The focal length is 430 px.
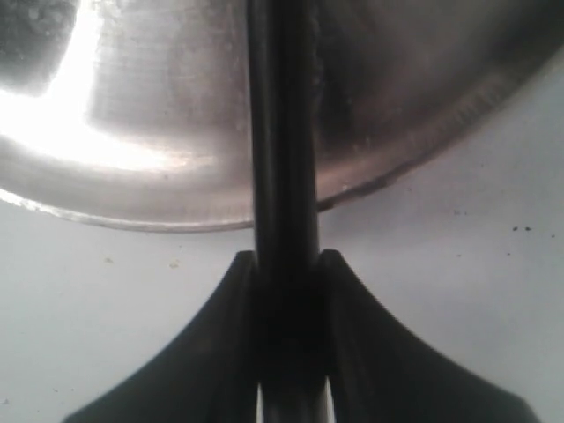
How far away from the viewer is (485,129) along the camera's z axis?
13.5cm

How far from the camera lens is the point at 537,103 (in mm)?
131

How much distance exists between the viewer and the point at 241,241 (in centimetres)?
15.7

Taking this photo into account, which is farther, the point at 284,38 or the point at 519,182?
the point at 519,182

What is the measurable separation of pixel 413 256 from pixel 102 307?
0.121 meters

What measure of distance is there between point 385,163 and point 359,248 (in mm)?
33

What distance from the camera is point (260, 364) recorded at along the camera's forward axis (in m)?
0.101

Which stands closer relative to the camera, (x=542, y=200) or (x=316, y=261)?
(x=316, y=261)

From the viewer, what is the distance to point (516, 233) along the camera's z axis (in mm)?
145

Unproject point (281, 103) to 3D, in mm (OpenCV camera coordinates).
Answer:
(0, -20, 94)

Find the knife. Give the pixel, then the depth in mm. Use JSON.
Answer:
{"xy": [283, 133], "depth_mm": 95}

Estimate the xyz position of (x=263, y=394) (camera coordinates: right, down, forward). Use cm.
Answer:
(-0.4, 4.7, 10.2)

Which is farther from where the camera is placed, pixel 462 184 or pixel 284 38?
pixel 462 184

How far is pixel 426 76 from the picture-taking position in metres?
0.130

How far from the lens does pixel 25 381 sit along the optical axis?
191 mm

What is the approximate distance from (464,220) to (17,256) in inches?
6.49

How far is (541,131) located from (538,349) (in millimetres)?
81

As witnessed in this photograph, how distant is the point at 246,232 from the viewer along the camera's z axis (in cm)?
15.6
